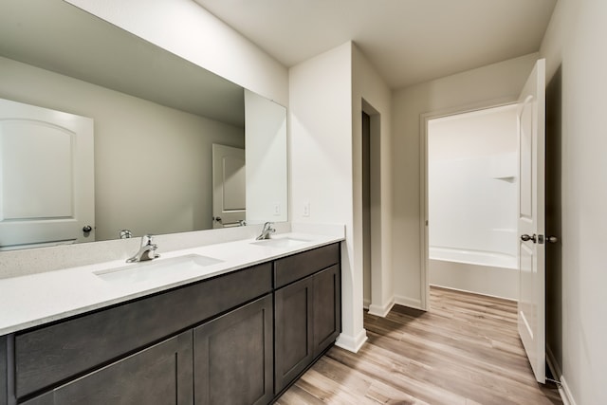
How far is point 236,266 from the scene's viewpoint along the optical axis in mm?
1134

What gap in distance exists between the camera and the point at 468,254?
354cm

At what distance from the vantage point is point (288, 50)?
6.72ft

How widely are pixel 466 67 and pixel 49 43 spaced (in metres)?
3.00

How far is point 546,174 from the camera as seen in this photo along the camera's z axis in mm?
1792

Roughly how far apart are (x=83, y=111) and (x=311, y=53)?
65.4 inches

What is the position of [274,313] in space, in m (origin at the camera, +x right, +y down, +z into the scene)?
(-0.16, 0.62, 1.37)

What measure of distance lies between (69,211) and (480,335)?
2940 millimetres

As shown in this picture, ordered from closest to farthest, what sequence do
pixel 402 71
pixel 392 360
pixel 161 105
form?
pixel 161 105 < pixel 392 360 < pixel 402 71

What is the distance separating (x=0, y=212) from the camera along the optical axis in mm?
969

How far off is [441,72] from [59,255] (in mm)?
3157

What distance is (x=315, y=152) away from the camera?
6.93 ft

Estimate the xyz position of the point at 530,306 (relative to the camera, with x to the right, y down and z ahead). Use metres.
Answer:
(1.55, 0.71, 1.68)

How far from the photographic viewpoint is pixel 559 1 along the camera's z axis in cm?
151

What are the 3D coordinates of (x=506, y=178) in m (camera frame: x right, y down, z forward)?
(2.76, -0.32, 3.34)

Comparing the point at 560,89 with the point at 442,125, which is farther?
the point at 442,125

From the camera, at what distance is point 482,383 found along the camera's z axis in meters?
1.54

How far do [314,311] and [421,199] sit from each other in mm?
1684

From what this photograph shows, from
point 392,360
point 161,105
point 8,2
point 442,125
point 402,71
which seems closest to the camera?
point 8,2

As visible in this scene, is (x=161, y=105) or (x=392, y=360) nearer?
(x=161, y=105)

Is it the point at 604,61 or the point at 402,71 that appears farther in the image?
the point at 402,71

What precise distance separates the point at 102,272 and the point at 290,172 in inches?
60.3

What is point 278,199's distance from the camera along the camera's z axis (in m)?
2.22
